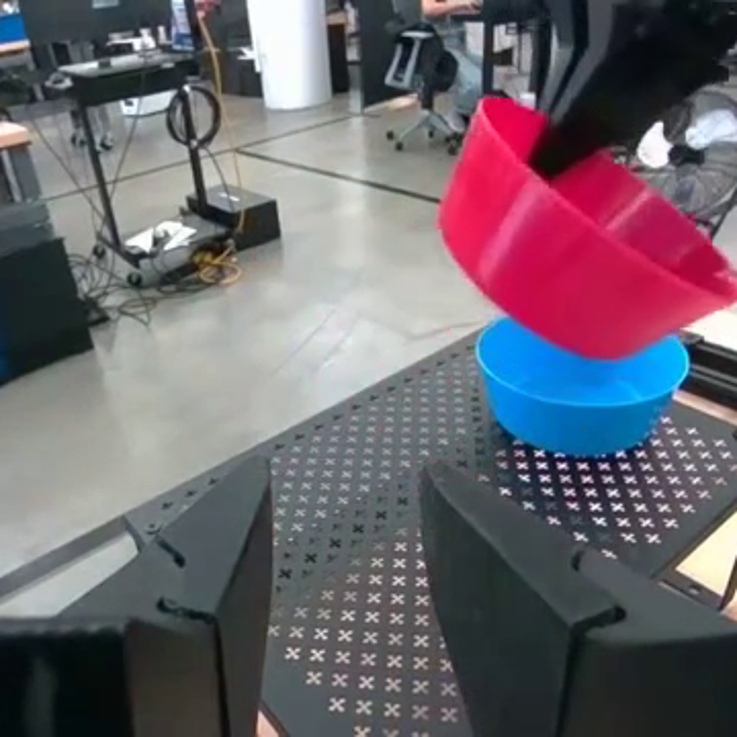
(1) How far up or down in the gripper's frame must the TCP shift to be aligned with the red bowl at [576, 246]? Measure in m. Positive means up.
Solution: 0.023
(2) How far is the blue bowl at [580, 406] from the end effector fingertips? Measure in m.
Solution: 0.288
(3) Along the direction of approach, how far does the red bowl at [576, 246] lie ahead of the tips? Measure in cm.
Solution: 10.6
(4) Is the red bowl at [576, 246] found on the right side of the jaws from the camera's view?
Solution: yep
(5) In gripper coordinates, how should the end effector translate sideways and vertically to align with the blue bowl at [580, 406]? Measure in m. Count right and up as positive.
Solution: (0.145, -0.083)
